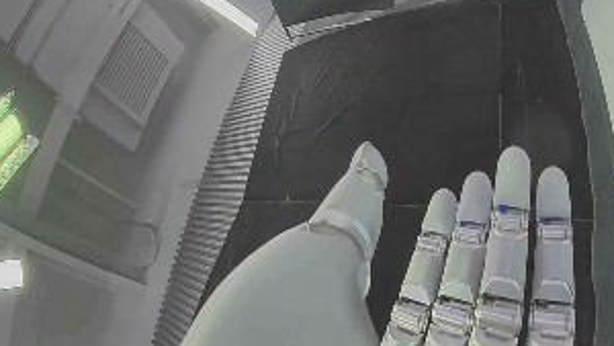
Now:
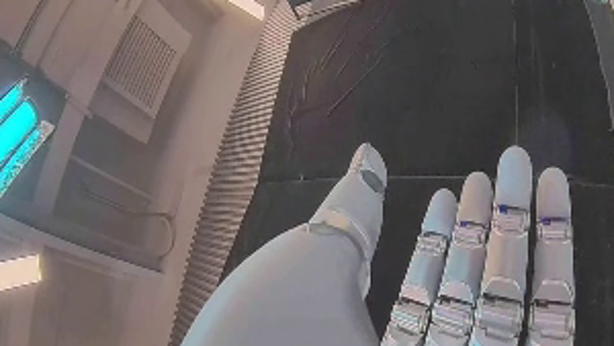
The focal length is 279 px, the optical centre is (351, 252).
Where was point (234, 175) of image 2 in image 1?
[220, 190]
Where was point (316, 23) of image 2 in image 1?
[307, 44]
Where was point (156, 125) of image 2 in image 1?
[145, 134]
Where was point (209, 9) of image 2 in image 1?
[204, 21]
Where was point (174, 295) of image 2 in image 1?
[157, 308]
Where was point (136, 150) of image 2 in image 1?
[123, 157]
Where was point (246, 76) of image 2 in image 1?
[237, 92]
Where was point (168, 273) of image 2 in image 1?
[151, 285]
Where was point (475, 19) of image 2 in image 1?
[464, 50]
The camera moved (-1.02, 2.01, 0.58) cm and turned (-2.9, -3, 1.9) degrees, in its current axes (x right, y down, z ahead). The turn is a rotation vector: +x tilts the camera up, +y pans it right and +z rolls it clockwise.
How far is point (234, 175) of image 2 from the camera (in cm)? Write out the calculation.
Same point in image 1: (220, 190)
Lens distortion: too large to triangulate
Depth: about 141.4 cm
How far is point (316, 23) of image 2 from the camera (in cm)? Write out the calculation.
Same point in image 1: (307, 44)
Lens distortion: too large to triangulate
Depth: about 129.9 cm
